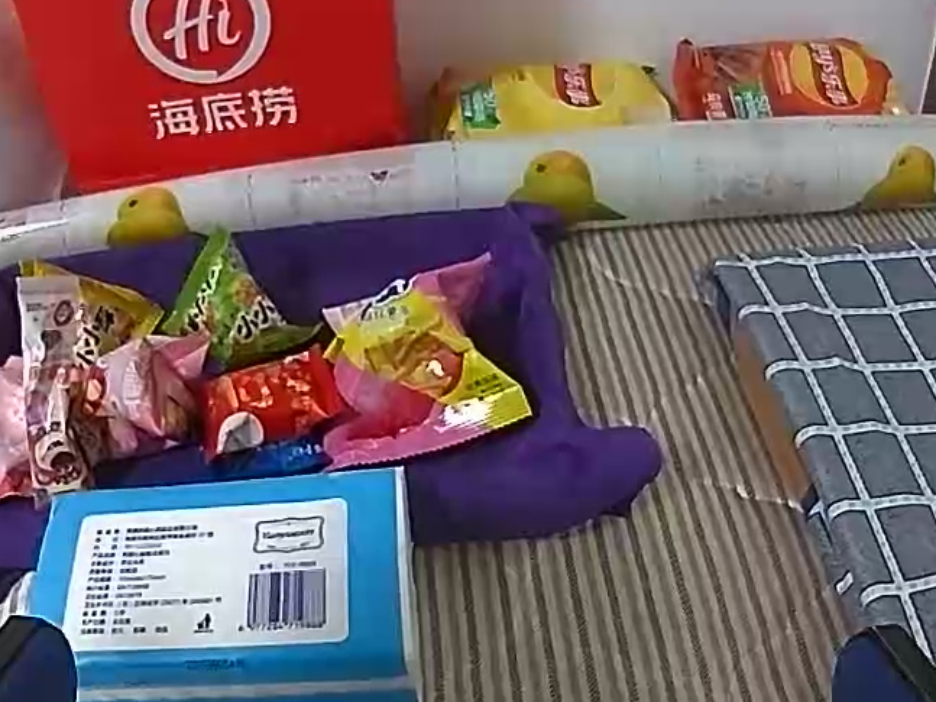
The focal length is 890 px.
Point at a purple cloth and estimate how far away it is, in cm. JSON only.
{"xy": [547, 474], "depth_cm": 38.4}
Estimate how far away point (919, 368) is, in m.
0.427
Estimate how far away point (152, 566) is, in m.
0.332
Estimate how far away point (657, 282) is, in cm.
53.1
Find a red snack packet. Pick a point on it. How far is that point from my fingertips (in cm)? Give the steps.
Where the fingertips would meet: at (464, 617), depth ≈ 12.9 cm
Red snack packet: at (274, 401), depth ≈ 41.6 cm
Ahead = object depth − fingertip depth = 41.6 − 12.9 = 28.7 cm
Right of the fingertips ≈ -8.7 cm
Down from the fingertips ≈ -2.2 cm
Total distance = √(ahead² + right² + down²) = √(28.7² + (-8.7)² + (-2.2)²) = 30.1 cm
